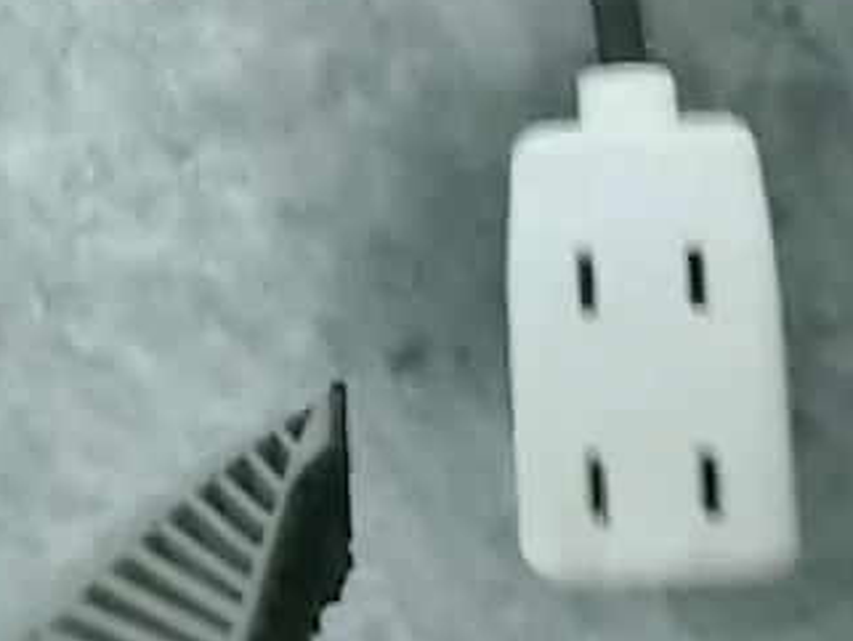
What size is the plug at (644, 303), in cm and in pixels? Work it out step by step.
Actual span ~ 5.9 cm
Edge pixels: (629, 64), (662, 584)
Span in the image = sqrt((662 - 629)**2 + (584 - 64)**2) = 521 px
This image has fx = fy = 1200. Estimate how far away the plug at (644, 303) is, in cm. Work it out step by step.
Depth = focal length * actual span / span in the image = 1200 * 5.9 / 521 = 13.6 cm
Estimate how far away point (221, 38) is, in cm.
16.0
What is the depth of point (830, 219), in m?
0.149
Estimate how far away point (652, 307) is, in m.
0.131
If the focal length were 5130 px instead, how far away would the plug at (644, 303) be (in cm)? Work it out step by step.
Depth = focal length * actual span / span in the image = 5130 * 5.9 / 521 = 58.1 cm
